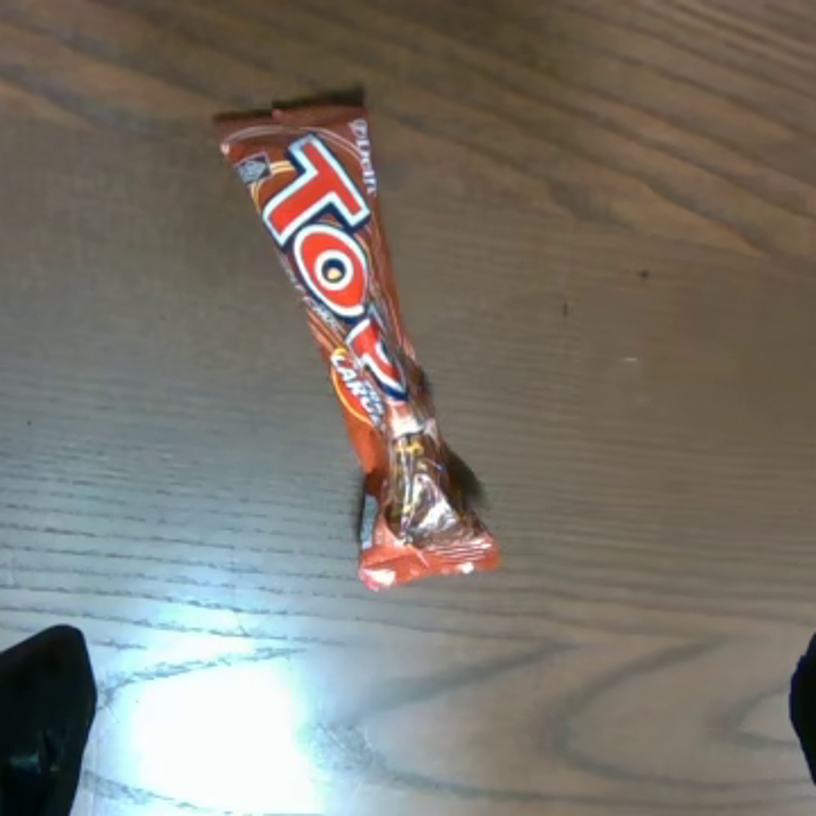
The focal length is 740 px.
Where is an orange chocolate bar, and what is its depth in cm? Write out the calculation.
Location: (368, 372)
Opposite edges: (285, 101), (425, 575)
Apparent size = sqrt((425 - 285)**2 + (575 - 101)**2) = 494 px
Physical size ~ 17.5 cm
Distance = focal length * physical size / apparent size = 740 * 17.5 / 494 = 26.2 cm
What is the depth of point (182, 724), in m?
0.279
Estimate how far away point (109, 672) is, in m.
0.267
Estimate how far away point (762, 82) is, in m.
0.305
